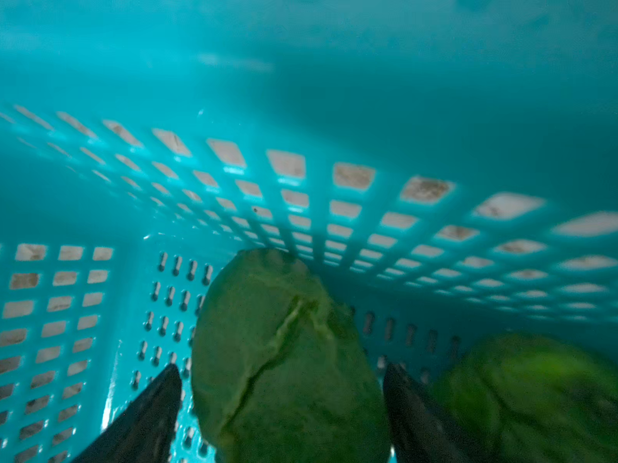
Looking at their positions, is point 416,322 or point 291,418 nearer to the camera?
point 291,418

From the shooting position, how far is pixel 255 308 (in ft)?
0.288

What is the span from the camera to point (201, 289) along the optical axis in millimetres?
130

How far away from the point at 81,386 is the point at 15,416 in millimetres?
26

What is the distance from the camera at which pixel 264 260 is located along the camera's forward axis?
101 millimetres

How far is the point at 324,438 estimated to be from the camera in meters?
0.074

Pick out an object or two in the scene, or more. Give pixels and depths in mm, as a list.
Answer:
- dark green fruit [287,352]: 81 mm

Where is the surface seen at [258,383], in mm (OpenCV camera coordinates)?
(-16, 43, 78)

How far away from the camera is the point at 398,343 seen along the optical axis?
12.2cm

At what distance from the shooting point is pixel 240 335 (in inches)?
3.34

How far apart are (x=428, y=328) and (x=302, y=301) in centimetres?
6.7

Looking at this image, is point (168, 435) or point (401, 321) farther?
point (401, 321)

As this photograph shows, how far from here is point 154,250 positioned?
5.26 inches

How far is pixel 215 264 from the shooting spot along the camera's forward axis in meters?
0.130

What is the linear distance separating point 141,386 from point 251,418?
9.3cm

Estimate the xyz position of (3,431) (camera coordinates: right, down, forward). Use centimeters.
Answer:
(-12.3, 7.6, 9.2)

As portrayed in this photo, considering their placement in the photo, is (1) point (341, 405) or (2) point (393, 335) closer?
(1) point (341, 405)

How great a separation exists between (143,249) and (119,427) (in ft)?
0.304
